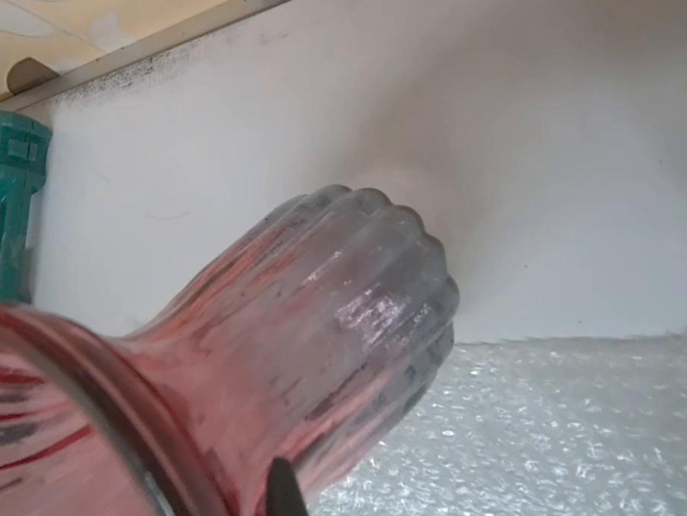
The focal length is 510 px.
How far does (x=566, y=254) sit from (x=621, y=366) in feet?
0.17

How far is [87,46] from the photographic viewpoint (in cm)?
43.6

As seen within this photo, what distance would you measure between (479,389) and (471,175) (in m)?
0.11

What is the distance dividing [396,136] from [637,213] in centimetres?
12.3

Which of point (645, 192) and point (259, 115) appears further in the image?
point (259, 115)

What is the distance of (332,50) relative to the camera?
35.0 centimetres

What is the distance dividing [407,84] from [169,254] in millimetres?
209

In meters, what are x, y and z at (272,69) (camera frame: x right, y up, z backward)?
(-0.054, 0.132, -0.368)

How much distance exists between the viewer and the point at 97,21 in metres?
0.41

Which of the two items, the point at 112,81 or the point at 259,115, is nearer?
the point at 259,115

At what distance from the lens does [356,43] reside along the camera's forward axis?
1.127ft

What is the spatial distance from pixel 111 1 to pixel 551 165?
354 mm

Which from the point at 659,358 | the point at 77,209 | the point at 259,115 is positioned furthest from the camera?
the point at 77,209

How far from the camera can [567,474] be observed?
271mm

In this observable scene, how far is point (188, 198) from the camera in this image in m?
0.38

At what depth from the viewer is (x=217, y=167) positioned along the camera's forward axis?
0.38 m

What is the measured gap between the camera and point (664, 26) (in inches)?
10.98

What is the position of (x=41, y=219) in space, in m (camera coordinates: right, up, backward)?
(-0.304, 0.035, -0.457)

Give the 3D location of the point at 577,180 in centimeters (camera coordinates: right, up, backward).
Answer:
(11.0, 3.8, -28.3)

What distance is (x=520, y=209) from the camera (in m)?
0.29

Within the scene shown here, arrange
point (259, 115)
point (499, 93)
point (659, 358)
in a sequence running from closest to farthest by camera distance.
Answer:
point (659, 358) < point (499, 93) < point (259, 115)

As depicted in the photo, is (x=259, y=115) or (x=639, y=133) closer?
(x=639, y=133)
